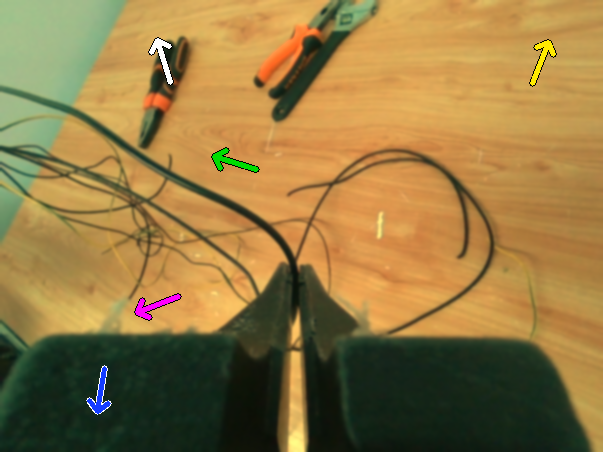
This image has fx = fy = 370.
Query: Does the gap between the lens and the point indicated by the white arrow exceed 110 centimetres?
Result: no
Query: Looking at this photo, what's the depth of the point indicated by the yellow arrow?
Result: ~31.8 centimetres
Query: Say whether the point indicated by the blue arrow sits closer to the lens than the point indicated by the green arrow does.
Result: yes
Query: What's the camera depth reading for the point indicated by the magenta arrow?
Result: ~45.3 centimetres
